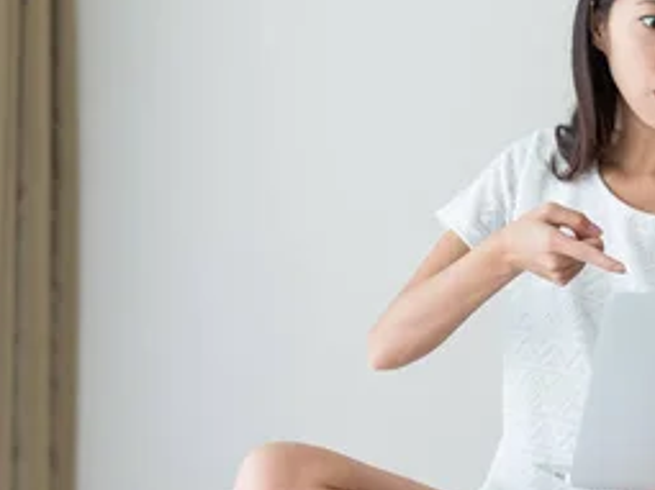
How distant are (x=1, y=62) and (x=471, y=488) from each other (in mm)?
1159

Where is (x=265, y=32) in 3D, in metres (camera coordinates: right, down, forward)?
(-0.11, -0.39, 3.14)

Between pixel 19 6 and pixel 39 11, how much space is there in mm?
54

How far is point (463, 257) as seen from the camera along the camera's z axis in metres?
1.83

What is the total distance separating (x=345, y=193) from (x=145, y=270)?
40 centimetres

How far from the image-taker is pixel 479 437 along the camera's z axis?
317 centimetres

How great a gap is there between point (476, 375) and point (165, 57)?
0.82 m

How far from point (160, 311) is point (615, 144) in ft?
4.45

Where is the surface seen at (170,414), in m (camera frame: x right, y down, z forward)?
(-0.29, 0.31, 3.20)

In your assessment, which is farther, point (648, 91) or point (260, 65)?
point (260, 65)

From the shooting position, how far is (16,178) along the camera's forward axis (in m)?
2.93

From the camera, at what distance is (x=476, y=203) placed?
2.00 m

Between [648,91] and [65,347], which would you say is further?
[65,347]

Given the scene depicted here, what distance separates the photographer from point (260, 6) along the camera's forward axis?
124 inches

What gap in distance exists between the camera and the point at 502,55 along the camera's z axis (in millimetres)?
3114

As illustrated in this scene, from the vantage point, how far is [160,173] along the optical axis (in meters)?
3.17

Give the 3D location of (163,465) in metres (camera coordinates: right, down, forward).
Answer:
(-0.30, 0.41, 3.20)

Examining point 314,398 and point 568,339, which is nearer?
point 568,339

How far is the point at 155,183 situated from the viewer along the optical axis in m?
3.17

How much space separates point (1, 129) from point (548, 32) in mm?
1009

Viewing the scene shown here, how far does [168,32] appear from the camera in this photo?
3.15m
